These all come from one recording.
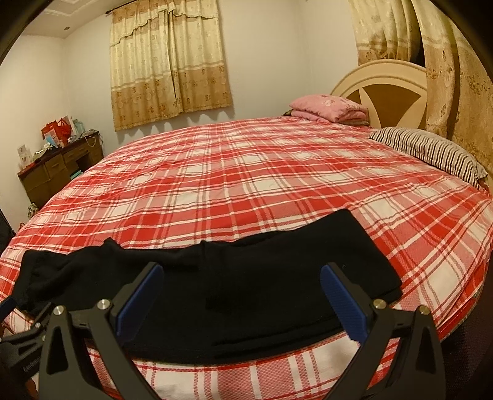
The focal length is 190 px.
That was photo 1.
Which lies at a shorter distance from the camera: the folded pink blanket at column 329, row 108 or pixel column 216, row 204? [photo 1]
Pixel column 216, row 204
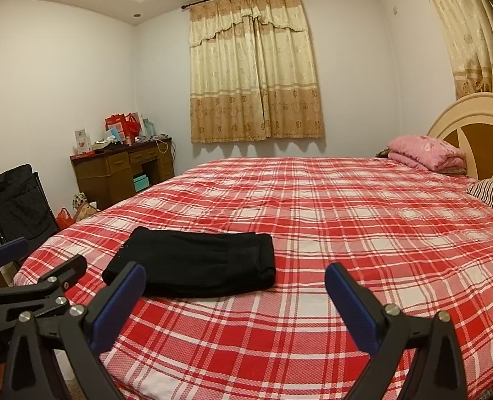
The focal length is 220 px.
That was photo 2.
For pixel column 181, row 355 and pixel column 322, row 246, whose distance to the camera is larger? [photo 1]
Pixel column 322, row 246
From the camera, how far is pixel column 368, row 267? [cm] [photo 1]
16.7cm
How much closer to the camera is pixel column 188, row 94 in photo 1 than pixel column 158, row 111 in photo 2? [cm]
63.0cm
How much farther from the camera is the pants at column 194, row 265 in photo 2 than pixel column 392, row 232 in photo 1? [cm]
13.2cm
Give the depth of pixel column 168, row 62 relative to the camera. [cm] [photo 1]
154.6cm
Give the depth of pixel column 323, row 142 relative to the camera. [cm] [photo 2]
221.2cm
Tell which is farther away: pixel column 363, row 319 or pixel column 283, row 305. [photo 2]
Pixel column 283, row 305
